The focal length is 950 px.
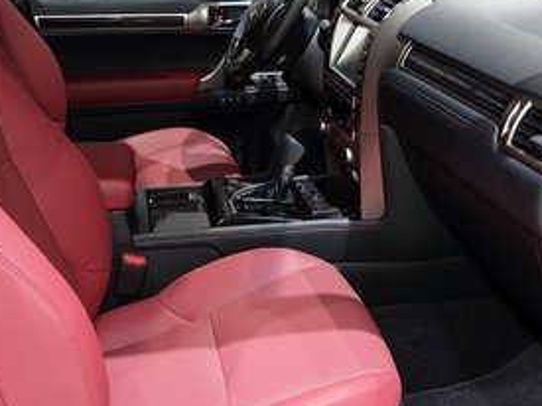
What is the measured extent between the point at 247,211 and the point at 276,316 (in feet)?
2.66

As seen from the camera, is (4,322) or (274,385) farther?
(274,385)

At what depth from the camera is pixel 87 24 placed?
3511 millimetres

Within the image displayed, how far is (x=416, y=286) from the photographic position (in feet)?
8.16

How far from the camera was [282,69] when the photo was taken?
3055 millimetres

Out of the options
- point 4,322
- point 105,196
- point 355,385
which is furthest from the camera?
point 105,196

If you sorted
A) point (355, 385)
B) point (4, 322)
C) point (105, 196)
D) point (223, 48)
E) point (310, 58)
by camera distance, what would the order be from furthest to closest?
point (223, 48)
point (310, 58)
point (105, 196)
point (355, 385)
point (4, 322)

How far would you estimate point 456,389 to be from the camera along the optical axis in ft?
7.65

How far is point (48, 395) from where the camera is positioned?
4.25 ft

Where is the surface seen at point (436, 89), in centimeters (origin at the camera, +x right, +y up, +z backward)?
(34, 23, -191)

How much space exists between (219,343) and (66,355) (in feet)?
1.41

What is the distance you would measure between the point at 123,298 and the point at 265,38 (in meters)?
0.86

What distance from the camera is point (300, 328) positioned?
5.41 ft

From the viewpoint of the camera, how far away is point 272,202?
258 centimetres

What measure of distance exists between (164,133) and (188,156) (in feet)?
0.64

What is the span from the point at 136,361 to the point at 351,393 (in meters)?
0.40

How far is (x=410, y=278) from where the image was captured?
248 centimetres

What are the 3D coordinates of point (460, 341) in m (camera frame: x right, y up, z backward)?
(0.48, -0.35, -2.40)

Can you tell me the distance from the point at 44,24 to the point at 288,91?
3.27 ft

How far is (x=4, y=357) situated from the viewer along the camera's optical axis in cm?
126

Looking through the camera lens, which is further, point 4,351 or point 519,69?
point 519,69

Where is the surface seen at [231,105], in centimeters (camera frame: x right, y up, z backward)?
(-14, 34, -327)
